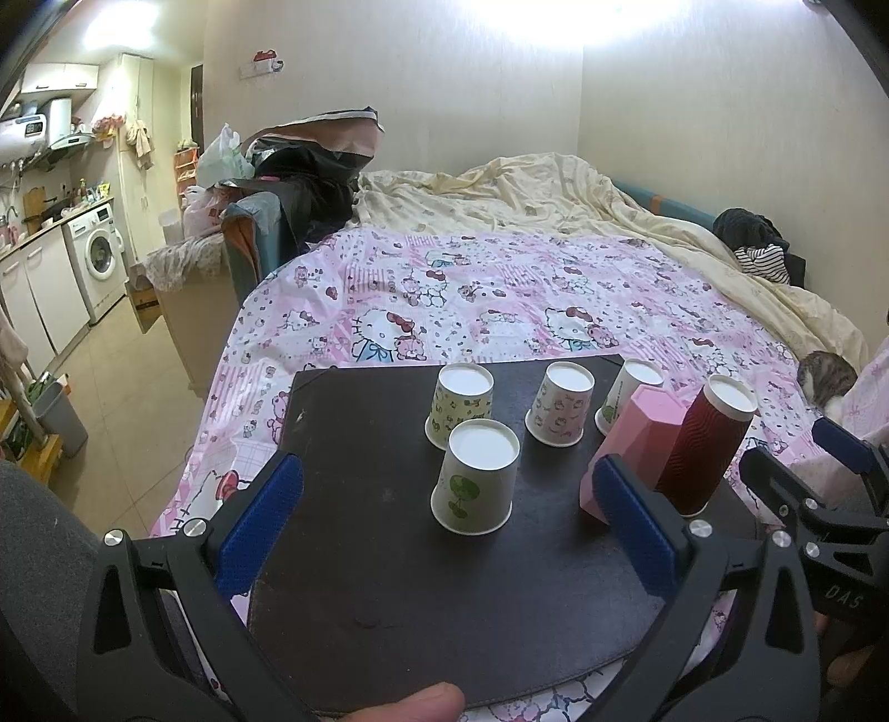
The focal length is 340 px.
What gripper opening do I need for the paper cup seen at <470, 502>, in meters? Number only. 0.056
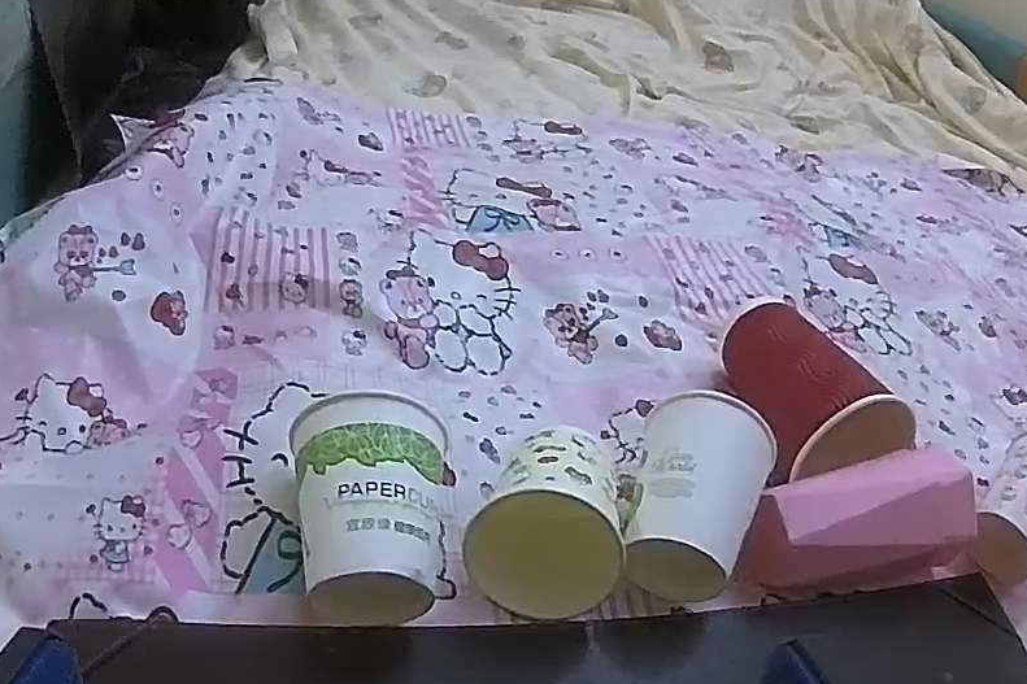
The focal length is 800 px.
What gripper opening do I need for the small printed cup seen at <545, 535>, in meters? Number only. 0.064
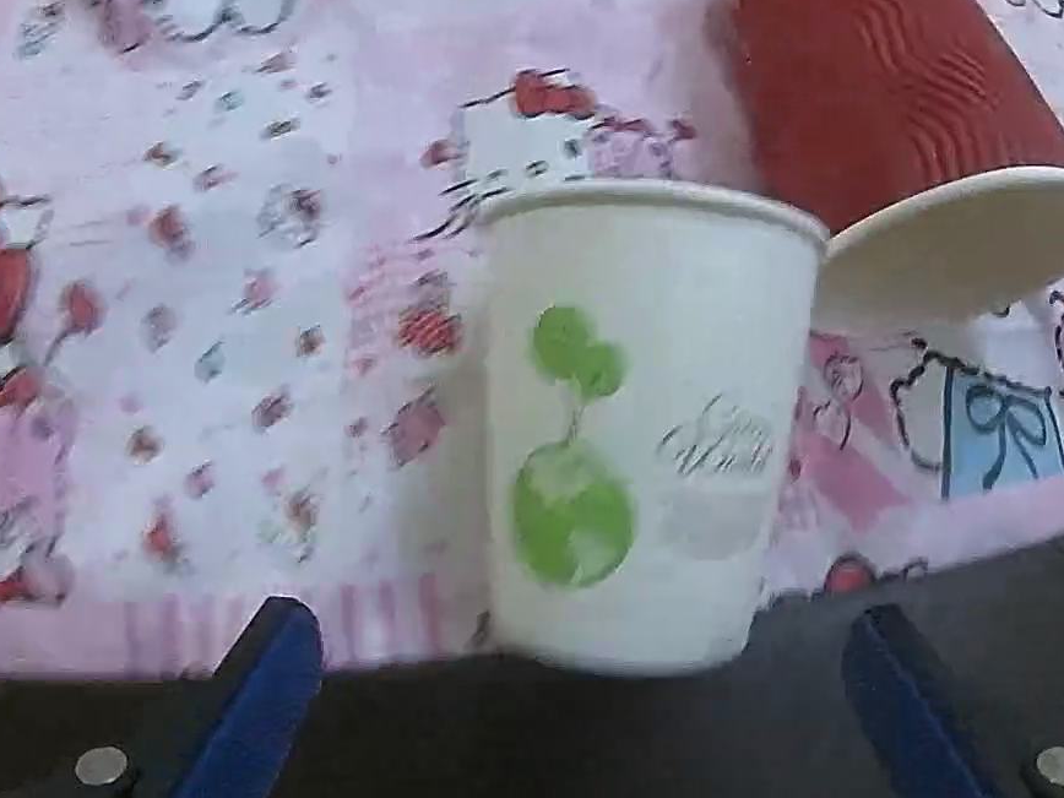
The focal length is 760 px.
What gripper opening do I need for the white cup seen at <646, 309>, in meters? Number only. 0.054
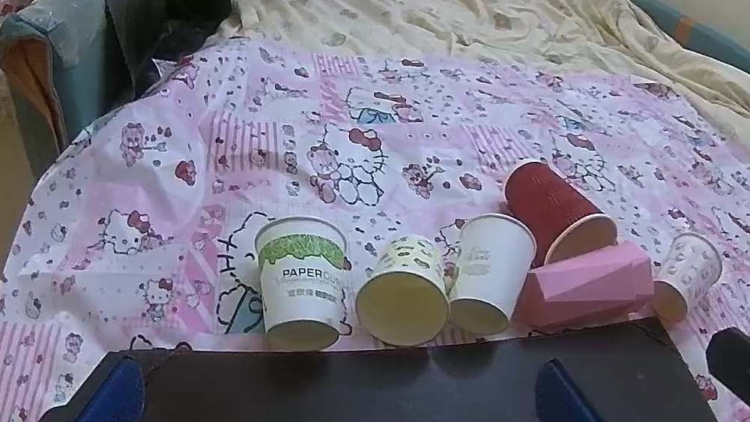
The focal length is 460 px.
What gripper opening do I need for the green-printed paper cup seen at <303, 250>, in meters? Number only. 0.059
